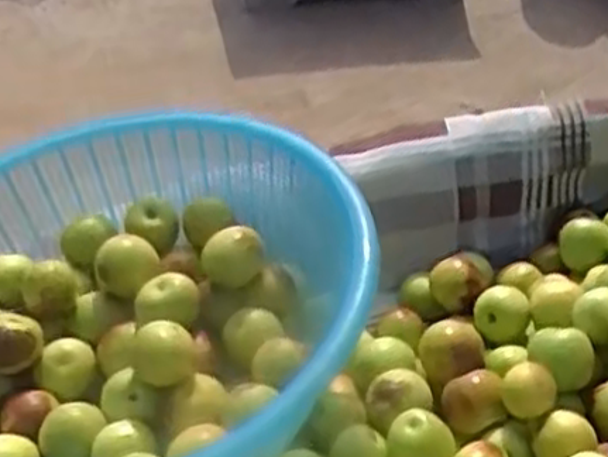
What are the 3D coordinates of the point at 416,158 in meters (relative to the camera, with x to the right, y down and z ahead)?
(0.073, -0.045, 0.618)

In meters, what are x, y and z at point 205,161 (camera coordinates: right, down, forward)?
(-0.063, -0.043, 0.621)

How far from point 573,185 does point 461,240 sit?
0.087 metres

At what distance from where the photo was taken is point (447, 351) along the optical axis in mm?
541

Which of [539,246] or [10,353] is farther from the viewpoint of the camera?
[539,246]

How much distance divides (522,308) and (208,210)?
7.69 inches

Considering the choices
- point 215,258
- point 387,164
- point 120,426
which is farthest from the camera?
point 387,164

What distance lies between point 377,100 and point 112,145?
0.844 meters

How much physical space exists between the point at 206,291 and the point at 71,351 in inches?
3.15

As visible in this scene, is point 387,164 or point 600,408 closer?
point 600,408

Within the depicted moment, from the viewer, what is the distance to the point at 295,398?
44.0cm

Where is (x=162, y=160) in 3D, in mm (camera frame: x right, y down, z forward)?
(-90, -44, 624)

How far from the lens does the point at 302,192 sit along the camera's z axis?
1.855ft

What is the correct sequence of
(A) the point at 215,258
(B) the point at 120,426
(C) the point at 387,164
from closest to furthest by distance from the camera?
(B) the point at 120,426
(A) the point at 215,258
(C) the point at 387,164

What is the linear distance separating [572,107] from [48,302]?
35.0 centimetres

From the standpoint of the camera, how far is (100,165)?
0.632 meters

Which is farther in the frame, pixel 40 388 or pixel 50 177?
pixel 50 177

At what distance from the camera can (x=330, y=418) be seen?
1.734 ft

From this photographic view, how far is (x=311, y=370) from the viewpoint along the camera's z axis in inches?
17.49

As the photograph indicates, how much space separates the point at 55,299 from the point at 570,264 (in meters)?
0.318

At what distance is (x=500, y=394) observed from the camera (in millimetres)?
499

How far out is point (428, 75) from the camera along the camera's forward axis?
4.632 ft

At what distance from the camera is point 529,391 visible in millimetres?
493
